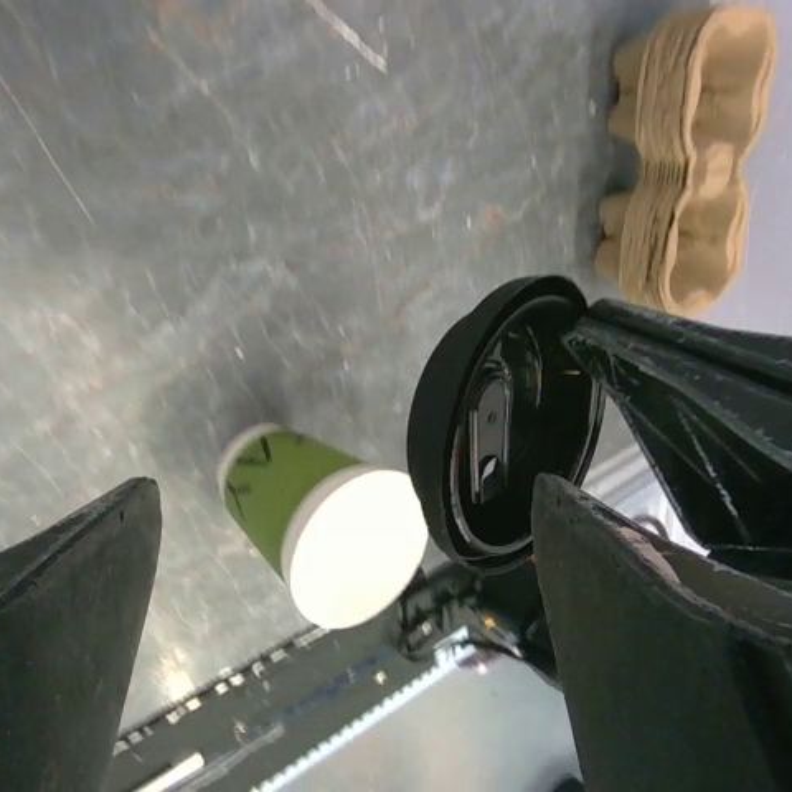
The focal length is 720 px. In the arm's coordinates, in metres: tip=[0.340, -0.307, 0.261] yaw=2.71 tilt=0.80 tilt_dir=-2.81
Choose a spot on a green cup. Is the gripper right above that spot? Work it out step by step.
Green cup: at (327, 512)
Where the gripper would land: (30, 290)
Error right in the picture ≈ 0.096 m
Error up in the picture ≈ -0.106 m
Picture right, in the arm's axes = (cos(yaw), sin(yaw)) = (cos(2.71), sin(2.71)) = (-0.908, 0.418)
Picture up, in the arm's axes = (-sin(yaw), cos(yaw)) = (-0.418, -0.908)
Move = error right × picture right + error up × picture up = 0.096 × (-0.908, 0.418) + (-0.106) × (-0.418, -0.908) = (-0.043, 0.136) m
New position = tip + move = (0.340, -0.307) + (-0.043, 0.136) = (0.297, -0.171) m
Distance to move = √((-0.043)² + 0.136²) = 0.143 m
Lined up (within 0.02 m)? 0.143 ≥ 0.02, so no
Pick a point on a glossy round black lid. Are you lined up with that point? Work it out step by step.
Glossy round black lid: at (507, 400)
Where the gripper would land: (30, 290)
Error right in the picture ≈ 0.088 m
Error up in the picture ≈ -0.011 m
Picture right, in the arm's axes = (cos(yaw), sin(yaw)) = (cos(2.71), sin(2.71)) = (-0.908, 0.418)
Picture up, in the arm's axes = (-sin(yaw), cos(yaw)) = (-0.418, -0.908)
Move = error right × picture right + error up × picture up = 0.088 × (-0.908, 0.418) + (-0.011) × (-0.418, -0.908) = (-0.075, 0.047) m
New position = tip + move = (0.340, -0.307) + (-0.075, 0.047) = (0.265, -0.260) m
Distance to move = √((-0.075)² + 0.047²) = 0.089 m
Lined up (within 0.02 m)? 0.089 ≥ 0.02, so no
